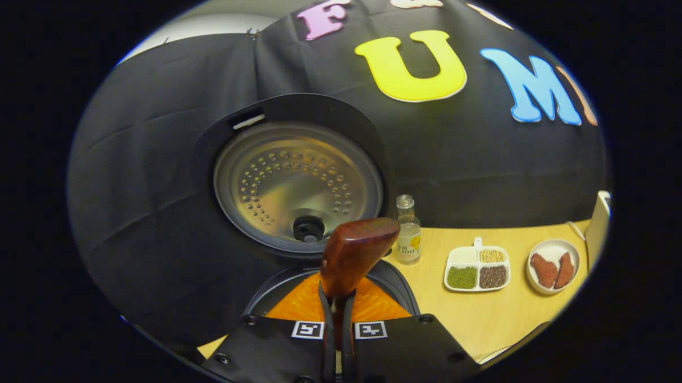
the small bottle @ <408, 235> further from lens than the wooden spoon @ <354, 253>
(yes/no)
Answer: yes
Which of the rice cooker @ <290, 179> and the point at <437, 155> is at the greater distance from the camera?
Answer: point at <437, 155>
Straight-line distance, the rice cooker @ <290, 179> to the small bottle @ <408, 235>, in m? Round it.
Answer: 0.30
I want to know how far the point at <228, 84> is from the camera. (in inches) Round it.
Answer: 22
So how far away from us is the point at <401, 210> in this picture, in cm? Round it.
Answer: 37
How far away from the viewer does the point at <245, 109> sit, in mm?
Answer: 120
